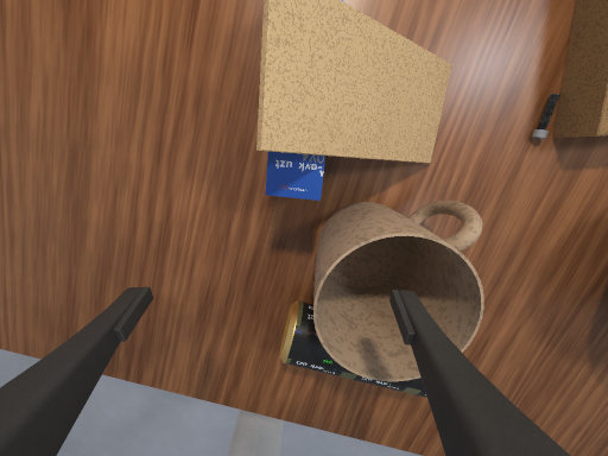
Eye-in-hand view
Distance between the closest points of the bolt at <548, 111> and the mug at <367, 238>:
0.093 meters
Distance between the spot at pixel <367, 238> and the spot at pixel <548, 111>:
0.191 meters
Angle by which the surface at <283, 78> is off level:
41°
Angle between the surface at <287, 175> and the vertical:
90°
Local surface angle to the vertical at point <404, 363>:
1°
